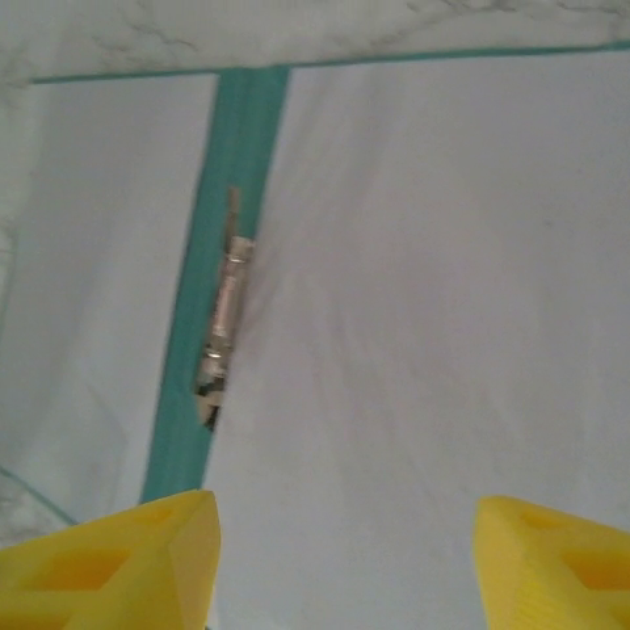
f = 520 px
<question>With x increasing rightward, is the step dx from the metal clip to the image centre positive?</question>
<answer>yes</answer>
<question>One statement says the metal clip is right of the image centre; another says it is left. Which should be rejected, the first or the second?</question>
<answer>the first</answer>
